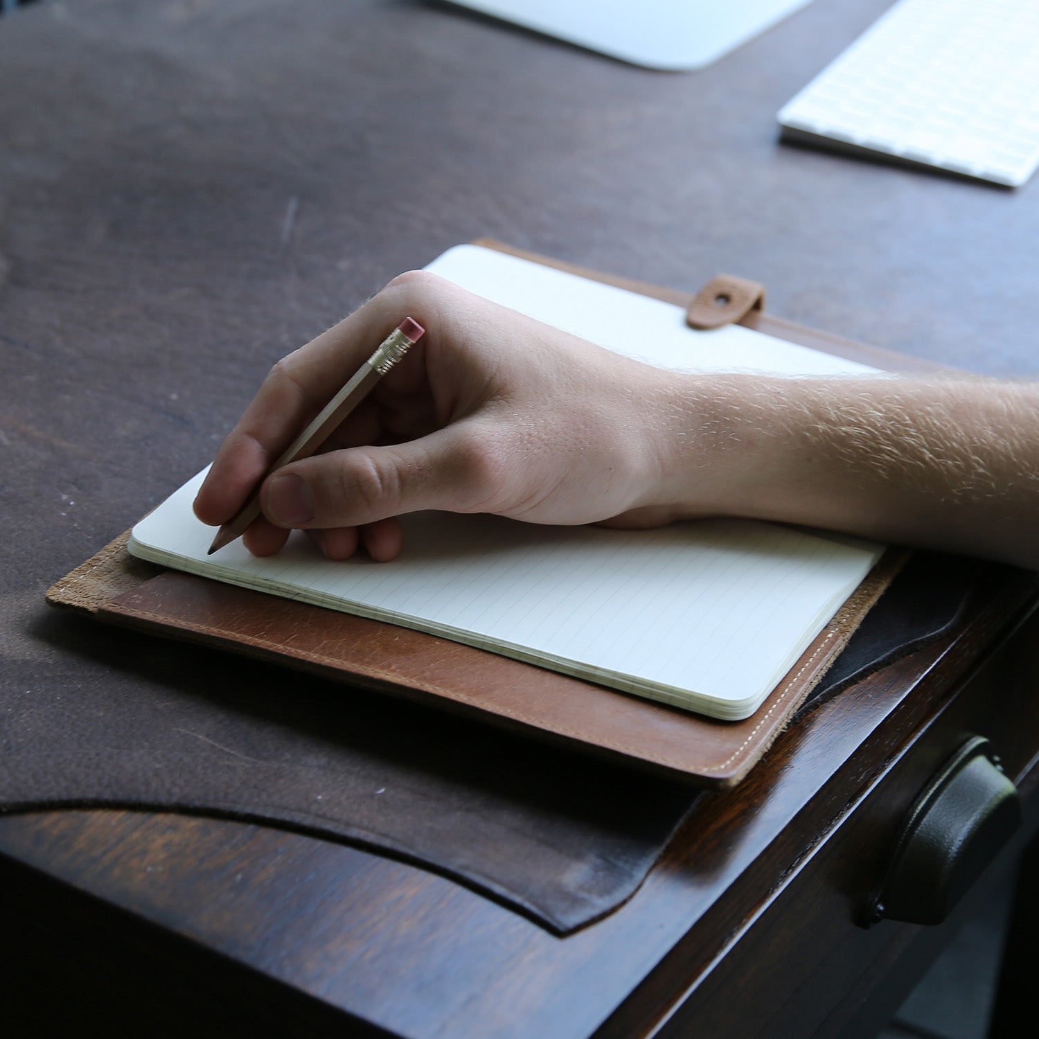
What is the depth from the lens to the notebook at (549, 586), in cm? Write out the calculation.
Edges: (179, 486), (801, 657)
True size across the line of sight ≈ 19.2 cm
Size in pixels = √((801 − 179)² + (657 − 486)²) = 645 px
Focal length ≈ 2590 px
Depth = focal length × true size ÷ size in pixels = 2590 × 19.2 ÷ 645 = 77.1 cm
